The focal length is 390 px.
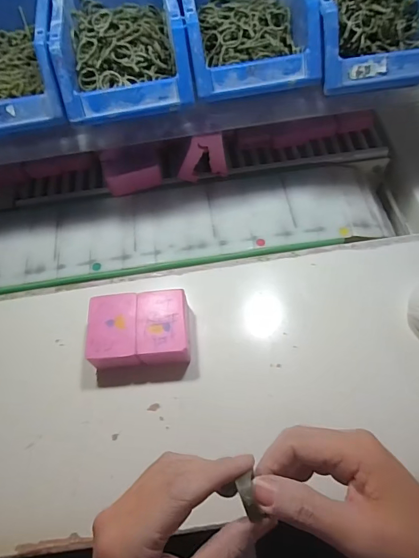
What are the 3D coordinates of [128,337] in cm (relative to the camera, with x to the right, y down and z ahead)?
(-7.9, 5.7, 37.4)

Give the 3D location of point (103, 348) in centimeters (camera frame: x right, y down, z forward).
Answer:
(-10.2, 6.7, 36.9)

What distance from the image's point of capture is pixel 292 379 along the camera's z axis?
0.378 m

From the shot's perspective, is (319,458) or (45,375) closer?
(319,458)

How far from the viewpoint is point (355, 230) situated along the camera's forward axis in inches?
17.64

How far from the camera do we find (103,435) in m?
0.361

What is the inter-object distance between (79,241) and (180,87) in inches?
8.29

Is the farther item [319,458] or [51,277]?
[51,277]

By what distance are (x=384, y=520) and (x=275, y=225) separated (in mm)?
328

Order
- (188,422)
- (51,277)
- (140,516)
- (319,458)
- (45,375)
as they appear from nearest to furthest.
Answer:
1. (140,516)
2. (319,458)
3. (188,422)
4. (45,375)
5. (51,277)

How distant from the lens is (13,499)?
13.40 inches

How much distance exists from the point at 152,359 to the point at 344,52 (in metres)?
0.357

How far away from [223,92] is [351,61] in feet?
0.404

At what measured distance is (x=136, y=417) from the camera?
1.206ft

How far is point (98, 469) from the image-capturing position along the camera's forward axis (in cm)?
34.7

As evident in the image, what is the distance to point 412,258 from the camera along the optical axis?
416 millimetres

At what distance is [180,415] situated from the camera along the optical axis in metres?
0.364

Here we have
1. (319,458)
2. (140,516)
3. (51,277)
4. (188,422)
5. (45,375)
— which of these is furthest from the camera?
(51,277)

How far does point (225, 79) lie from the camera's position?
0.383m

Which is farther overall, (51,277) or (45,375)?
(51,277)

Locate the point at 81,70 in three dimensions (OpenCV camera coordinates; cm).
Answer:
(-12.7, -20.7, 39.6)

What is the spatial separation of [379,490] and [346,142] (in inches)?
17.76

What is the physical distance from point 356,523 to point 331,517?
13 mm
